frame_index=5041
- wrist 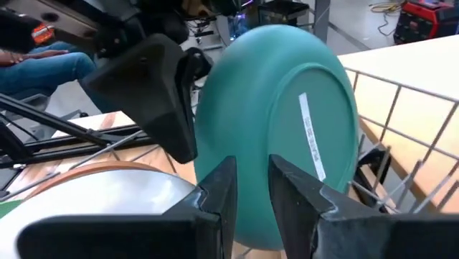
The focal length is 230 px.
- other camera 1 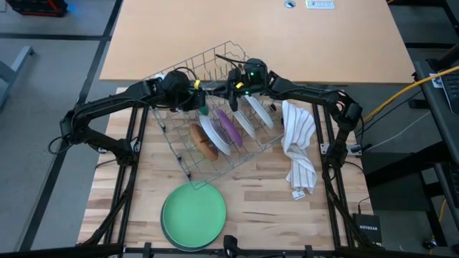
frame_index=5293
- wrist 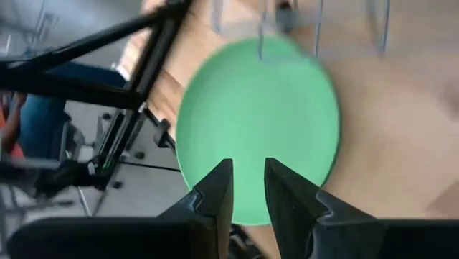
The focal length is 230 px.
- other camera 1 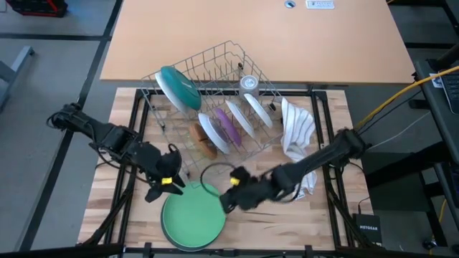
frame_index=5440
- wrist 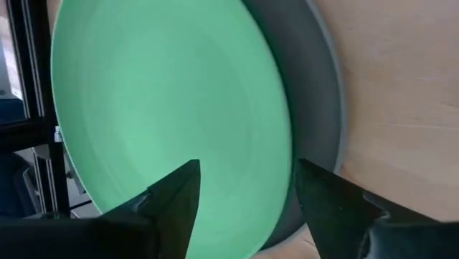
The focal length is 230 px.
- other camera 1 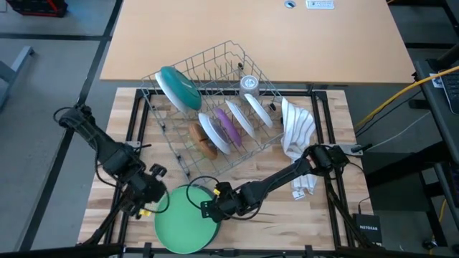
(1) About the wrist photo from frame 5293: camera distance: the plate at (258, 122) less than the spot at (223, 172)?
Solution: no
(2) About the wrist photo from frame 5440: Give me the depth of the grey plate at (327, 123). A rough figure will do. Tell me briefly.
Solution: It's roughly 15 centimetres from the lens.
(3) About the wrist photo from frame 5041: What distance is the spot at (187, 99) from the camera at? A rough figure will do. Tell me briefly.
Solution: 18 centimetres from the camera.
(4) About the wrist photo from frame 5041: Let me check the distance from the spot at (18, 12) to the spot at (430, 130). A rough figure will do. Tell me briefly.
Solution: Looks like 59 centimetres.
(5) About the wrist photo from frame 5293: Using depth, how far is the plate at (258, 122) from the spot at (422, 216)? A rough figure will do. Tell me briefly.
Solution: I'd say 21 centimetres.
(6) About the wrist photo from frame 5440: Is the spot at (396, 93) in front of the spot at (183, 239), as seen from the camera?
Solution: no
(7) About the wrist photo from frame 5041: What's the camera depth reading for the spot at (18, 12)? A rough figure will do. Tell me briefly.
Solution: About 10 centimetres.
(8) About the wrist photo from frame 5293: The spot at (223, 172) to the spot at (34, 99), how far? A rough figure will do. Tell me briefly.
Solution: I get 152 centimetres.
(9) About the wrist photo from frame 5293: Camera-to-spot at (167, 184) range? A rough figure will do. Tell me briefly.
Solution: Maybe 148 centimetres.
